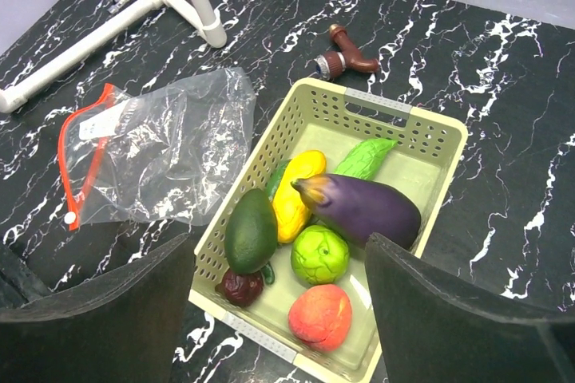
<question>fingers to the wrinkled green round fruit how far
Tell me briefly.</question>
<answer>approx 0.219 m</answer>
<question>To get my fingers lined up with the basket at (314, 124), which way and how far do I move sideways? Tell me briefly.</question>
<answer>0.050 m right, roughly.</answer>
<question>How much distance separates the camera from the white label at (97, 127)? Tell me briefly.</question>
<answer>It's about 0.452 m away.</answer>
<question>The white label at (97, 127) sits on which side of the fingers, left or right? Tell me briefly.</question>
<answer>Confirmed: left.</answer>
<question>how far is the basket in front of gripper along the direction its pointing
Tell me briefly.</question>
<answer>I'd say 0.313 m.</answer>
